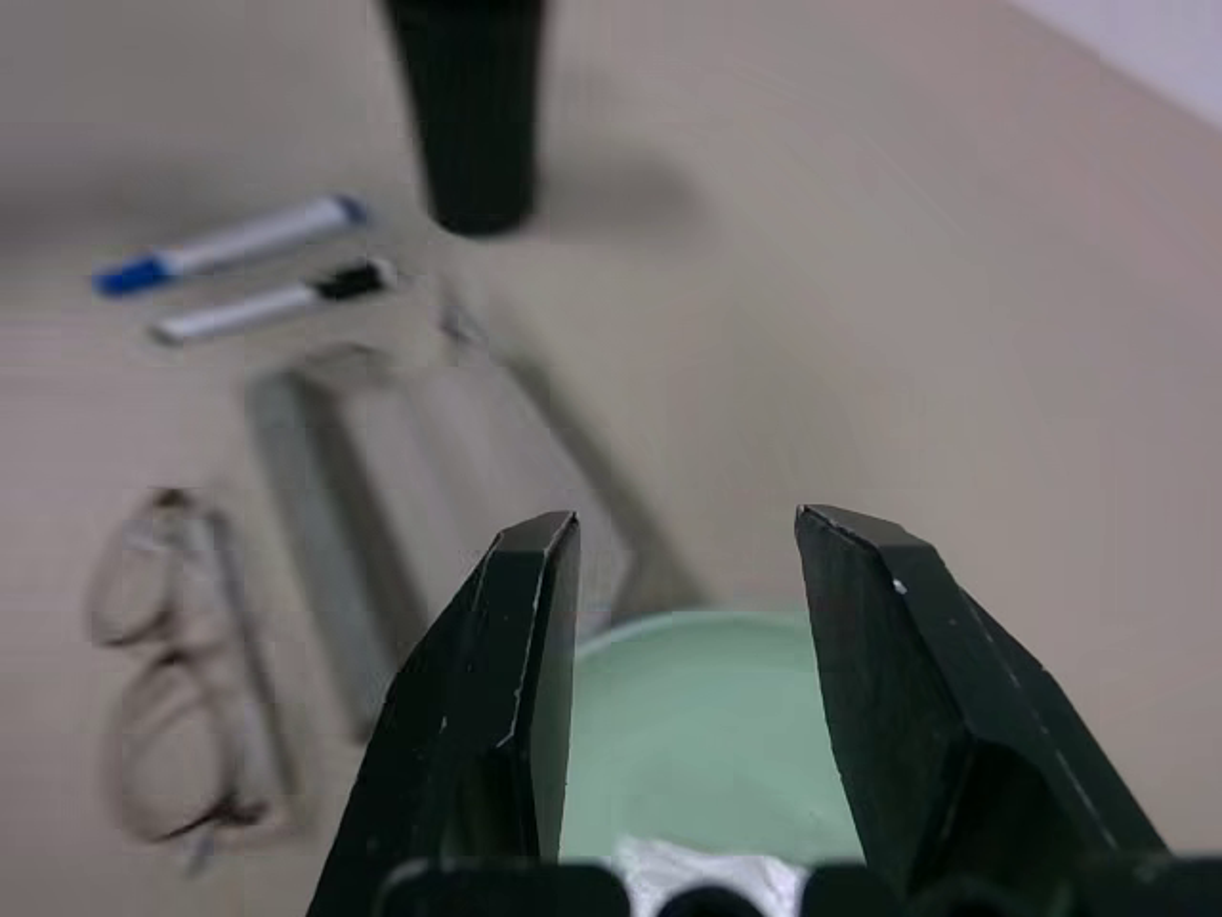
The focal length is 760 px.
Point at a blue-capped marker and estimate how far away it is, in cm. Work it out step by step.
Pixel: (252, 239)
Edges: (97, 290), (359, 205)
Apparent size = sqrt((359 - 97)^2 + (290 - 205)^2) = 275 px
True size: about 12.7 cm
Distance from the camera = focal length * true size / apparent size = 760 * 12.7 / 275 = 35.1 cm
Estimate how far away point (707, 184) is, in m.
0.41
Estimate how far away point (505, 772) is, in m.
0.06
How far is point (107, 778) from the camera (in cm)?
23.2
